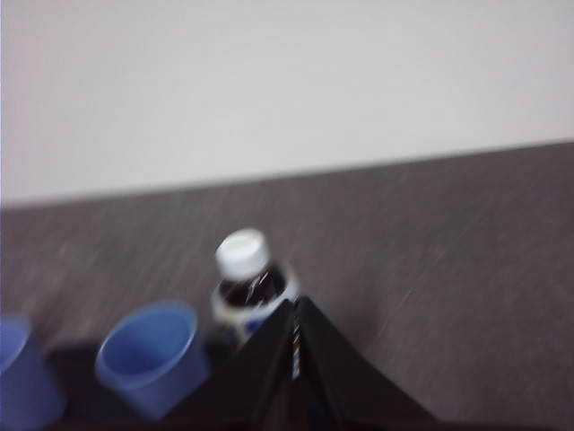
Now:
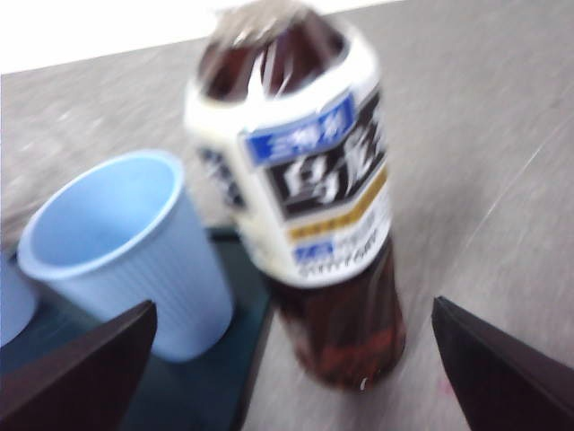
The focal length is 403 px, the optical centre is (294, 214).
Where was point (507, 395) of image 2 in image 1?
on the gripper
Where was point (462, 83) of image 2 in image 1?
[367, 236]
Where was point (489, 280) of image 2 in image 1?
hidden
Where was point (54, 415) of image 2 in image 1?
on the gripper
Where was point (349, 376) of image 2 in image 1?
out of view
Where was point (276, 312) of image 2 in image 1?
hidden
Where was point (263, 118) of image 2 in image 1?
[251, 315]
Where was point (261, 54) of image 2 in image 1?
[250, 289]
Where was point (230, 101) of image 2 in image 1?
[237, 308]
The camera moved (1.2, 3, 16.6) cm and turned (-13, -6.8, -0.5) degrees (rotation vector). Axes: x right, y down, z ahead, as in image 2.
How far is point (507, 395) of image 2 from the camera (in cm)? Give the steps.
In image 1: it moves with the camera, so can't triangulate
Depth ≈ 8.6 cm
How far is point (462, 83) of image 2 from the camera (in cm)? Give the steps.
In image 1: (367, 236)
Lens distortion: small
Corrected for the turn = (367, 236) rotated by (13, 6.8, 0.5) degrees = (419, 144)
Parallax in y = 144 - 83 = 61 px
Pixels from centre = 144 - 214 = -70 px
Depth = (focal length × move down - pixels from centre × move ahead) / parallax = (403 × 3 - (-70) × 16.6) / 61 = (1209 - (-1162)) / 61 = 2371 / 61 = 38.9 cm
